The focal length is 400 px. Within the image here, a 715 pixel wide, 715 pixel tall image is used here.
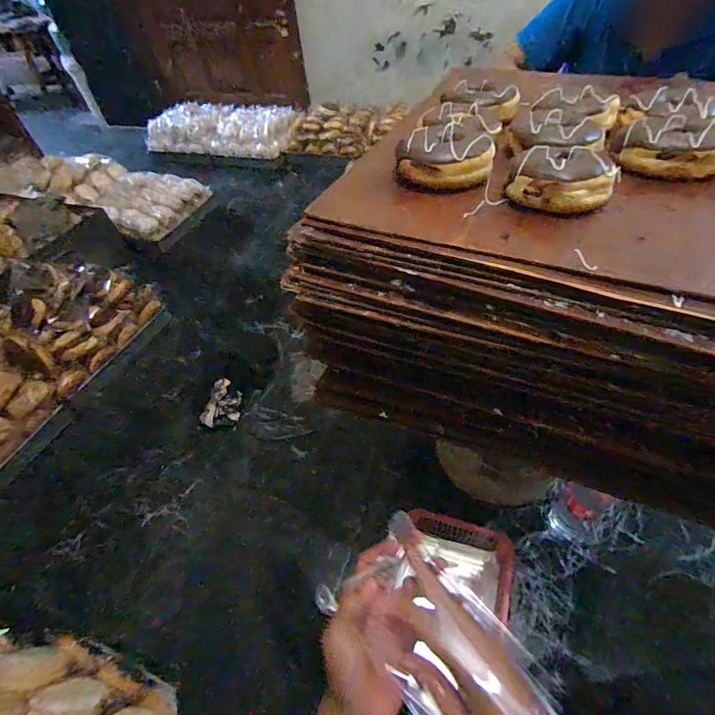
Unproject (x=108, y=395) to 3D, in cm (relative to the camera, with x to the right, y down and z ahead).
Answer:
(-73.5, 11.4, 118.7)

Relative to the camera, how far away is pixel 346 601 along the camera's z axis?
1.048 feet

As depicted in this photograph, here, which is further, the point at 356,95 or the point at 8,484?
the point at 356,95

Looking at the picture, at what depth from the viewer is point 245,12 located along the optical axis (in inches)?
79.68

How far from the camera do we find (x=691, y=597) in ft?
2.32

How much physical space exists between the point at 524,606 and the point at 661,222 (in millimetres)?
669

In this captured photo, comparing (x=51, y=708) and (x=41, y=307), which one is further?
(x=41, y=307)

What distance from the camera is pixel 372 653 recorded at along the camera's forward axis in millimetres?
310

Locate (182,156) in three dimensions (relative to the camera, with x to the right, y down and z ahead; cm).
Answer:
(-94.2, -107.9, 216.4)

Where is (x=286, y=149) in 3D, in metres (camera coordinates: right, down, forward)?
(-0.347, -1.017, 1.965)

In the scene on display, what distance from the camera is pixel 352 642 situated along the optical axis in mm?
312

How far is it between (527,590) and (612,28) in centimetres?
119.2

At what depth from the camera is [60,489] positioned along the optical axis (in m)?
1.03

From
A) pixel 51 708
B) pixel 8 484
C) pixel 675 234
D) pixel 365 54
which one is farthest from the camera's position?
pixel 365 54

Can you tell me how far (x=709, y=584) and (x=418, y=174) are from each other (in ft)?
2.85

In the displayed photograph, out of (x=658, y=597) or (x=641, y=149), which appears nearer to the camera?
(x=641, y=149)

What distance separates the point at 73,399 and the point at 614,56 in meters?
1.60

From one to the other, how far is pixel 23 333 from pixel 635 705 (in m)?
1.51

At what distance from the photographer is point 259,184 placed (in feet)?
6.65

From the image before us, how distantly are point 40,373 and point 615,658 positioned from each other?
1.43 m

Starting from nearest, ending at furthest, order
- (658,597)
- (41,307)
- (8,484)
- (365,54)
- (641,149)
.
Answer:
(641,149)
(658,597)
(8,484)
(41,307)
(365,54)

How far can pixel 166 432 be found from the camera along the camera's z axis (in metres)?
1.21

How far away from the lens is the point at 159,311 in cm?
129.5
